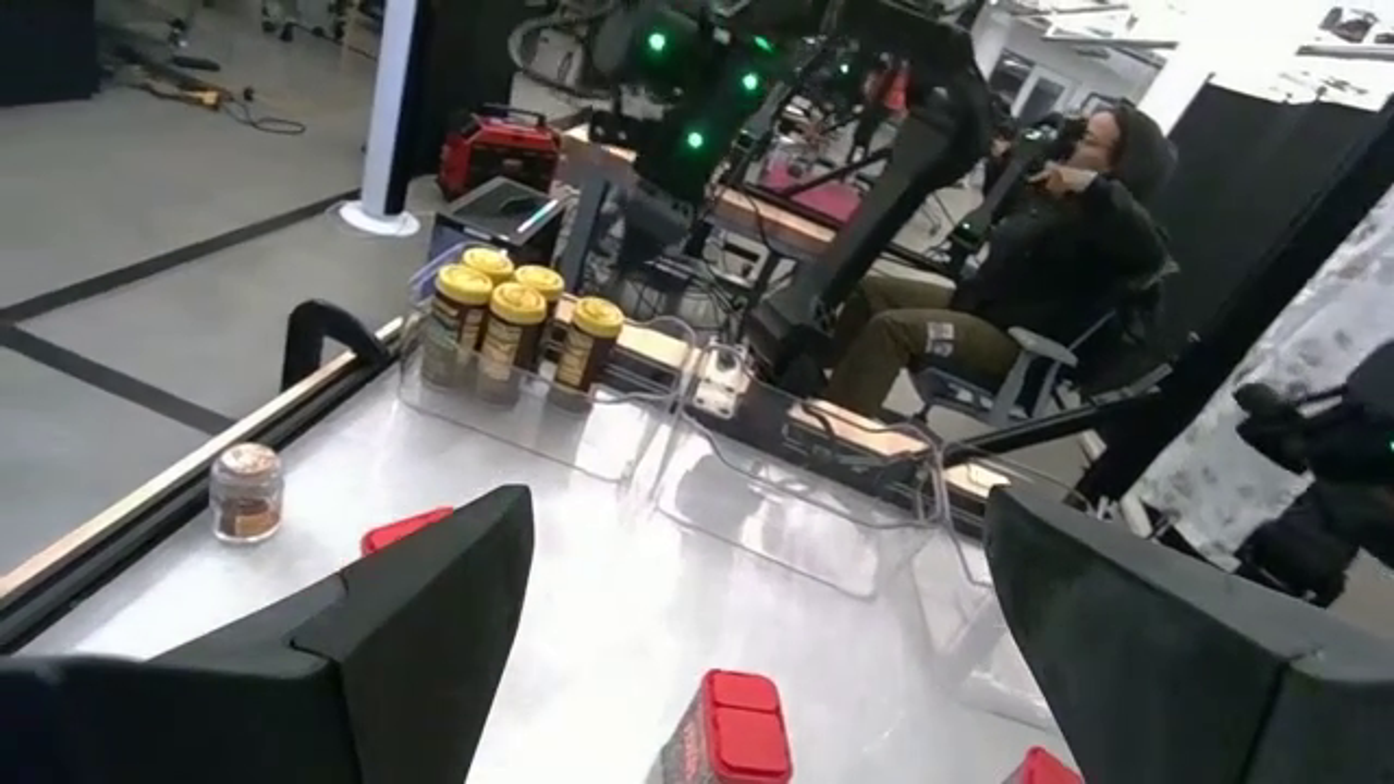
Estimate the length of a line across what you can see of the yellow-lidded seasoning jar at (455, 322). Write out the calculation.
Physical size ≈ 11.0 cm
Opposite edges: (441, 383), (468, 269)
Size in the image = √((468 − 441)² + (383 − 269)²) = 117 px
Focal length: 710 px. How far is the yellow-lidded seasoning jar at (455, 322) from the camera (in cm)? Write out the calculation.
Distance from the camera = focal length × physical size / size in the image = 710 × 11.0 / 117 = 66.8 cm
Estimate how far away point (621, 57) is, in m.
0.487
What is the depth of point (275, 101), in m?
3.610
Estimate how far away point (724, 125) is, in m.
0.548
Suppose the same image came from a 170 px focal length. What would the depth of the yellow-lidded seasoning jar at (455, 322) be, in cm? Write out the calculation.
Distance from the camera = focal length × physical size / size in the image = 170 × 11.0 / 117 = 16.0 cm
